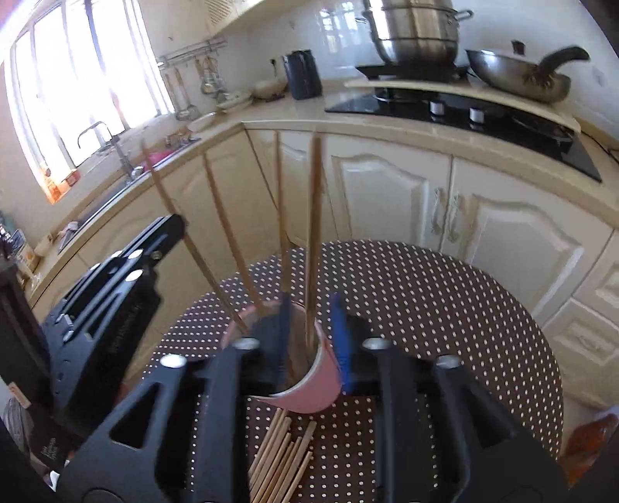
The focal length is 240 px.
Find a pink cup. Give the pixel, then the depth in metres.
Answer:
(312, 387), 0.149 metres

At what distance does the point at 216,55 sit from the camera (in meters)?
1.083

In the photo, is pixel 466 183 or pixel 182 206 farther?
pixel 182 206

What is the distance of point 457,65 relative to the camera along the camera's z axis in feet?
1.534

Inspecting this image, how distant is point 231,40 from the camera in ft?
3.551

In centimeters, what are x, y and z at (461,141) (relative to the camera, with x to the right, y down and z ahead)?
(28.9, -18.6, 36.4)

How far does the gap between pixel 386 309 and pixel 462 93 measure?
1.629 feet

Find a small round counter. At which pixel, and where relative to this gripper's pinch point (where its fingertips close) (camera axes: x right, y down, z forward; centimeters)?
[445,293], offset (17.0, 3.4, 13.4)

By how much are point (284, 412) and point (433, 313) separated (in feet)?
0.672

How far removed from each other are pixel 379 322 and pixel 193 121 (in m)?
1.312

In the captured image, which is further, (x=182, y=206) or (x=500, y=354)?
(x=182, y=206)

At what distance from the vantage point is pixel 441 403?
0.054 metres

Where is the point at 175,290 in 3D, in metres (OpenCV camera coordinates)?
(-0.615, 0.239, 0.954)

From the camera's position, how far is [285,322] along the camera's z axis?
10.0 cm

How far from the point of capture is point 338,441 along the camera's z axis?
0.568 ft

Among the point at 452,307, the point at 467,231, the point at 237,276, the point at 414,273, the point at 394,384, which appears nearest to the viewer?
the point at 394,384

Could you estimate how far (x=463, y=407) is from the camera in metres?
0.047

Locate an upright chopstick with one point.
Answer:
(314, 232)

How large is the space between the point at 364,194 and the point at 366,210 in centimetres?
6.3

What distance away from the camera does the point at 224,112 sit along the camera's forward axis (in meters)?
1.213
